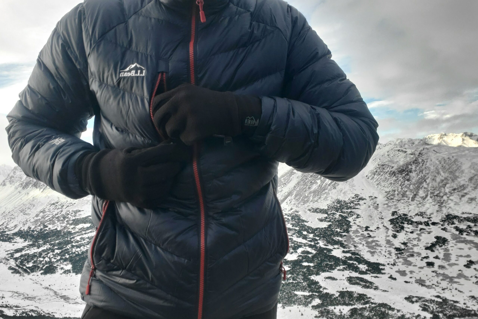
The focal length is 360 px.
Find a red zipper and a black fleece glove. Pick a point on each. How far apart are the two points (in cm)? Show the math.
Red zipper: at (93, 242), depth: about 80.5 cm
Black fleece glove: at (132, 173), depth: about 76.3 cm
Offset in the image plane: about 18.5 cm
Depth offset = 80.5 - 76.3 = 4.2 cm
Total distance = sqrt(offset in the image plane^2 + depth offset^2) = sqrt(18.5^2 + 4.2^2) = 19.0 cm
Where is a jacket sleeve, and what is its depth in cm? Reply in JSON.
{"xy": [55, 109], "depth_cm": 90.3}
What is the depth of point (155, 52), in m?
0.801
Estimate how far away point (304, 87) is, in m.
0.912
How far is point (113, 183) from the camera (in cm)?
78.3
